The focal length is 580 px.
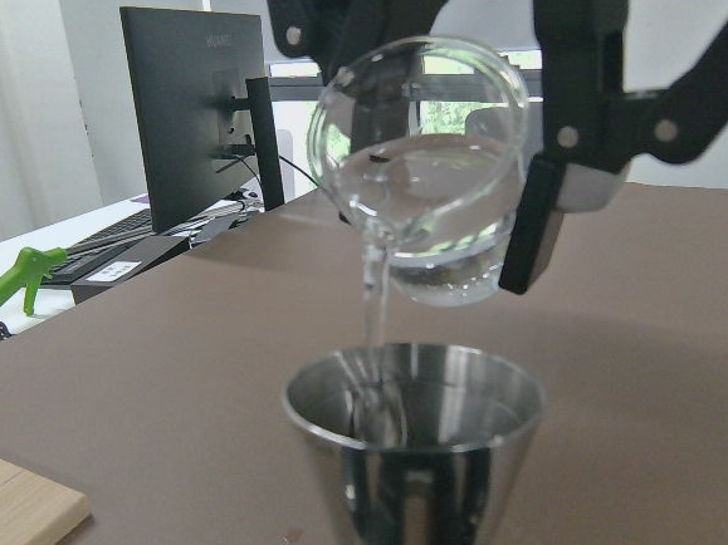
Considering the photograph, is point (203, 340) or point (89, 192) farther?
point (89, 192)

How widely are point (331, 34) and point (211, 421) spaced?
398 millimetres

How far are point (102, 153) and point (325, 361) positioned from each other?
7.447ft

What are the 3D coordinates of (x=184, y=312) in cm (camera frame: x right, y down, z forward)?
(-21.2, 4.7, 68.7)

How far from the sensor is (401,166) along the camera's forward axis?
0.442 ft

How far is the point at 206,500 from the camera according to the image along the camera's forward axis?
401 millimetres

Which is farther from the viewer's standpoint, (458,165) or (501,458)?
(501,458)

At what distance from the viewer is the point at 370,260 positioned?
150 millimetres

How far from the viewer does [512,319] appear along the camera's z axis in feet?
2.05

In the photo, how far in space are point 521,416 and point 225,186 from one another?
0.94 m

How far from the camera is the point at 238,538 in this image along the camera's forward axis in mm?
370

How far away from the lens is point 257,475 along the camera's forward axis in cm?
42.3

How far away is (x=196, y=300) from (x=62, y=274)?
1.477 feet

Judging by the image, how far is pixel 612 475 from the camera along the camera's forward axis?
40.4 cm

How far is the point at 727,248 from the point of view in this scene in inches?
30.80

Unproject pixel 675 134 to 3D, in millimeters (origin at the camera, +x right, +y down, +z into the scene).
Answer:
(63, -28, 119)

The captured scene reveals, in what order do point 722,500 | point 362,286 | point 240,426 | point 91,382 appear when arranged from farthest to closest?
point 362,286, point 91,382, point 240,426, point 722,500

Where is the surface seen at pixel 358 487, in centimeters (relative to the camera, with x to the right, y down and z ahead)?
(-0.2, 6.9, 18.9)

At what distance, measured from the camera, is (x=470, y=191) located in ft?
0.43

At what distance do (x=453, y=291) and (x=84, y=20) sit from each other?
7.839 ft

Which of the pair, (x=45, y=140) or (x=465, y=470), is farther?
(x=45, y=140)

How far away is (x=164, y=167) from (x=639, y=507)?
752 mm

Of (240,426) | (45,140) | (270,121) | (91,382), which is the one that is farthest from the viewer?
(45,140)
